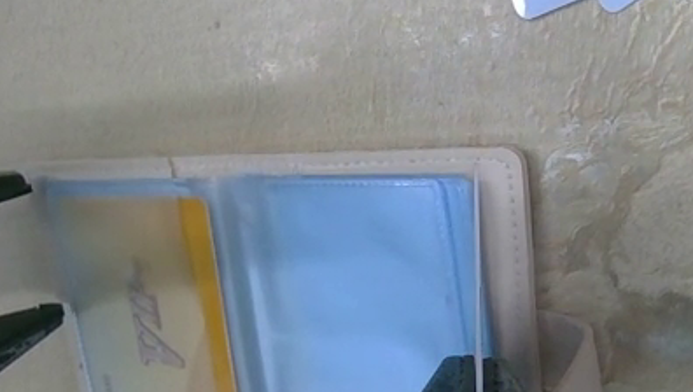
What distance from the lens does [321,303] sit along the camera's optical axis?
211mm

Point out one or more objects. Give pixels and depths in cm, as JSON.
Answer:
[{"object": "blue pocket", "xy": [347, 291], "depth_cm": 20.6}, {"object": "thin card", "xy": [480, 384], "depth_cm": 12.1}]

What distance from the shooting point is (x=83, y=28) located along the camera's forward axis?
0.234 meters

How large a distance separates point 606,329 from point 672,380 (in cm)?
2.0

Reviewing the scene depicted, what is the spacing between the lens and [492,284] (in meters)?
0.185

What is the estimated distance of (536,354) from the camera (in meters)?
0.183

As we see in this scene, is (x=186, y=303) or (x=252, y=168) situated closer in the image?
(x=252, y=168)

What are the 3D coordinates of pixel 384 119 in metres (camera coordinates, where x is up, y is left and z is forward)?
(0.019, -0.010, 0.192)

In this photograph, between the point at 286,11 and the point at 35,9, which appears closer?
the point at 286,11

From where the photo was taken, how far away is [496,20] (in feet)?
0.566

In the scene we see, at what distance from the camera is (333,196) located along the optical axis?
203mm

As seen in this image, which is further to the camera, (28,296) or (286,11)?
(28,296)

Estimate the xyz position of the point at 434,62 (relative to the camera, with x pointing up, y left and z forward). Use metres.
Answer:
(0.032, -0.021, 0.182)

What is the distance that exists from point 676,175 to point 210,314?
5.46 inches

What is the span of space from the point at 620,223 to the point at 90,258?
0.165 m

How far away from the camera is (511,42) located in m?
0.172

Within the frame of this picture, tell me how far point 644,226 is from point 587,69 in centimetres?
3.8

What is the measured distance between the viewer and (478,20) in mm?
175
